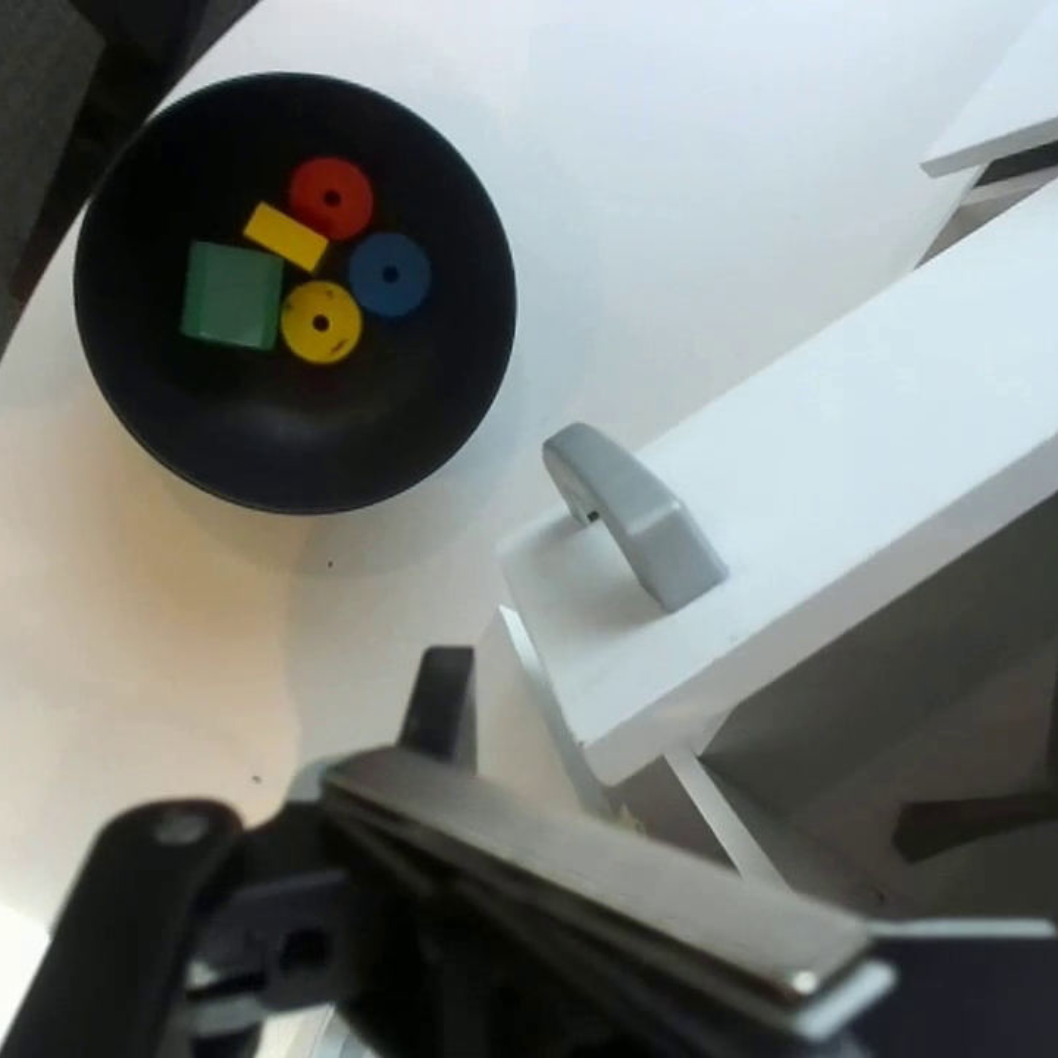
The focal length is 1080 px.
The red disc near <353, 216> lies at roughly 46.4 centimeters from the camera.
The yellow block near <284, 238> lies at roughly 44.8 centimeters from the camera.
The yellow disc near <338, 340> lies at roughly 47.6 centimeters from the camera.
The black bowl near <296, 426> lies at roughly 47.6 centimeters from the camera.
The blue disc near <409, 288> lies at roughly 47.5 centimeters from the camera.
